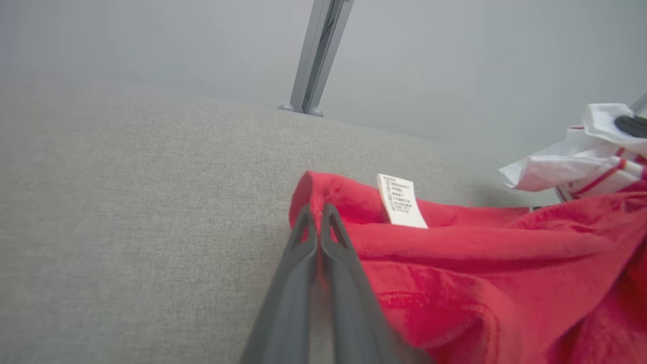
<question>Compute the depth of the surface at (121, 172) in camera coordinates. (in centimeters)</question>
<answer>16.4 centimeters.</answer>
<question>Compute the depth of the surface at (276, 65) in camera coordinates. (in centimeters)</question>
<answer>52.7 centimeters.</answer>
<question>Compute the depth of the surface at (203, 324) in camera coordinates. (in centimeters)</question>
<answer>11.5 centimeters.</answer>
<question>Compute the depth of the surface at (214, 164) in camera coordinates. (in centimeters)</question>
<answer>19.6 centimeters.</answer>
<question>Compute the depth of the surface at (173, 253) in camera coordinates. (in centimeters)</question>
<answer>13.5 centimeters.</answer>
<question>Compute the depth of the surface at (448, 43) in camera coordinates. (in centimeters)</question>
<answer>55.1 centimeters.</answer>
